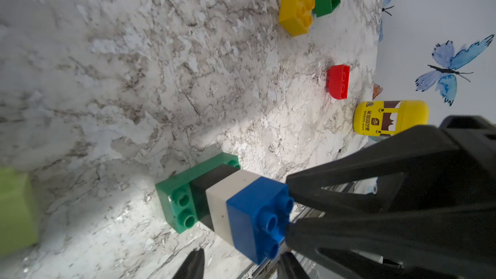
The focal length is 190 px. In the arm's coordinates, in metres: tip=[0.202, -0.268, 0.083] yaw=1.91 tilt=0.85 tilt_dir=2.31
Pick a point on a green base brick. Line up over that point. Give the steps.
Green base brick: at (177, 190)
Going straight down, the gripper lands at: (189, 223)
Offset right in the image ≈ -0.006 m
Offset up in the image ≈ 0.023 m
Image right, in the arm's axes = (cos(yaw), sin(yaw)) = (cos(1.91), sin(1.91)) = (-0.333, 0.943)
Image up, in the arm's axes = (-sin(yaw), cos(yaw)) = (-0.943, -0.333)
Move = offset right × image right + offset up × image up = -0.006 × (-0.333, 0.943) + 0.023 × (-0.943, -0.333) = (-0.020, -0.013) m
Target = tip + move = (0.202, -0.268) + (-0.020, -0.013) = (0.182, -0.281) m
Distance to move = √((-0.020)² + (-0.013)²) = 0.024 m
Lined up to begin with (within 0.02 m)? 0.024 ≥ 0.02, so no
